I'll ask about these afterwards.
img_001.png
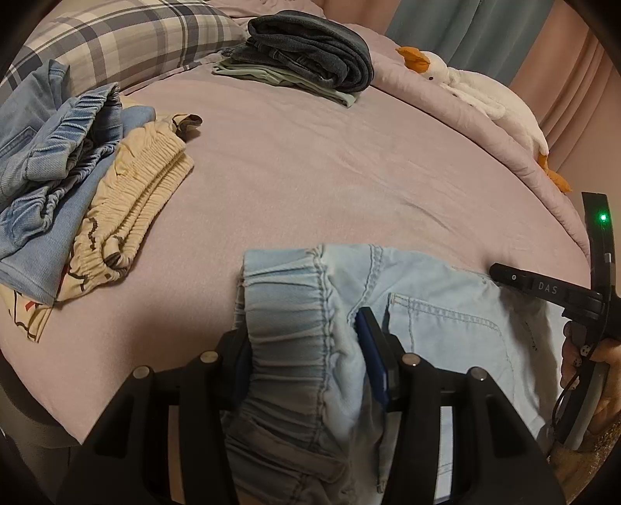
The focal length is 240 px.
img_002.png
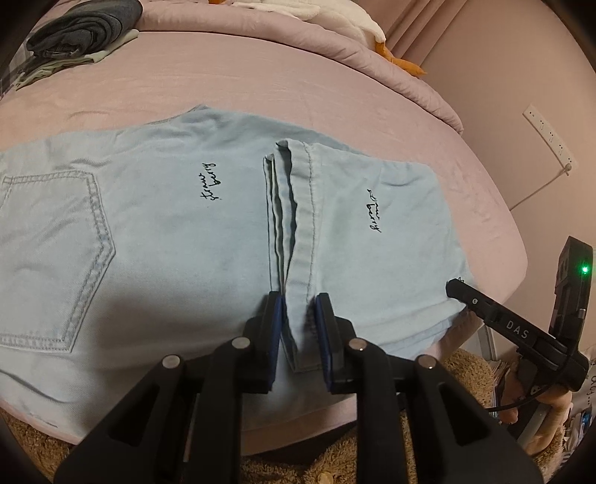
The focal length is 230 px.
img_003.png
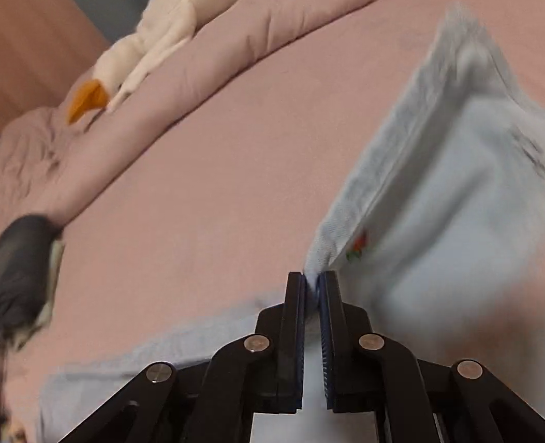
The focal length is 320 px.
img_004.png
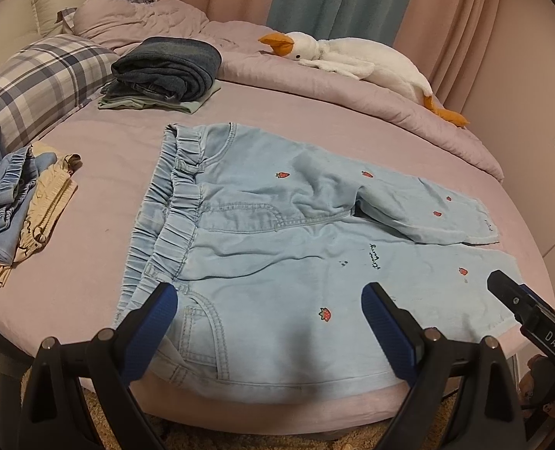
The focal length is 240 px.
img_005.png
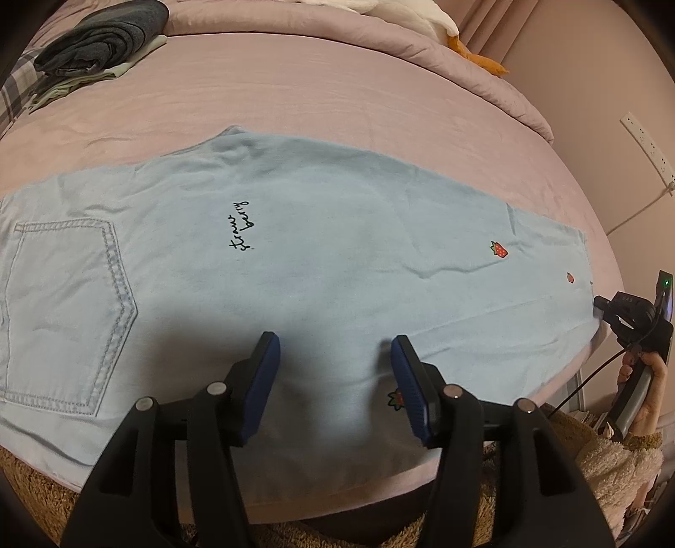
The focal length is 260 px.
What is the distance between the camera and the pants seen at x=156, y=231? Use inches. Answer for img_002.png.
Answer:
3.9 inches
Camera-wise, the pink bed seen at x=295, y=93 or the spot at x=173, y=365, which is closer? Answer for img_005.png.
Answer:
the spot at x=173, y=365
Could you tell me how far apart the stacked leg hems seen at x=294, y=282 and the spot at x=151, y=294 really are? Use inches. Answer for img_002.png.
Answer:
2.8 inches
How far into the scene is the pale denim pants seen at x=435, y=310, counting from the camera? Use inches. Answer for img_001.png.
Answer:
5.3 inches
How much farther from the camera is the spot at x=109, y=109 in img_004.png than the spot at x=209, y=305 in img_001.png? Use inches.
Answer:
10.0 inches
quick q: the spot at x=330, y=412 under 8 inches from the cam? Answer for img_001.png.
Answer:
yep
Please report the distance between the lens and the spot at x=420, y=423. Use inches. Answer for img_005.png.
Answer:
2.7 inches
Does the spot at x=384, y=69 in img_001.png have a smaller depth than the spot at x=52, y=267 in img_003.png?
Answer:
yep
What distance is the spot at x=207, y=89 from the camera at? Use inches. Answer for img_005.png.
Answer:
7.6 inches
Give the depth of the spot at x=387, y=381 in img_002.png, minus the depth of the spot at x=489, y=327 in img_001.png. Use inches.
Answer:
-3.3 inches
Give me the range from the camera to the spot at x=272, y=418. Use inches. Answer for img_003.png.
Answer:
7.1 inches
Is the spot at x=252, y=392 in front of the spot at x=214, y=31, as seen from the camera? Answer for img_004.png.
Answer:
yep
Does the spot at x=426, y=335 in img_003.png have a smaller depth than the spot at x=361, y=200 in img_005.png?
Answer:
yep
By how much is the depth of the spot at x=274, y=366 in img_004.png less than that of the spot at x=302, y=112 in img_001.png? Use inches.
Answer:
3.6 inches
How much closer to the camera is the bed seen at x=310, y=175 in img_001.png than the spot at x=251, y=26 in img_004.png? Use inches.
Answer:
26.5 inches
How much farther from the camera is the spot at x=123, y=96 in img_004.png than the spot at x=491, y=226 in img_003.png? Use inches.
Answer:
8.9 inches
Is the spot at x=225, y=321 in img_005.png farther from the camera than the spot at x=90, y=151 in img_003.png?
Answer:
nope
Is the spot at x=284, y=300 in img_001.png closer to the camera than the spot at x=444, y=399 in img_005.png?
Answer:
nope
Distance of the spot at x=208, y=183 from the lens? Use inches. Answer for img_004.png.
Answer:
9.8 inches
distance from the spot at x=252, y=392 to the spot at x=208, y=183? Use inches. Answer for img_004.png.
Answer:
8.2 inches
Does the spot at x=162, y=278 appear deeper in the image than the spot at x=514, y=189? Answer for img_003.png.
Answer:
yep
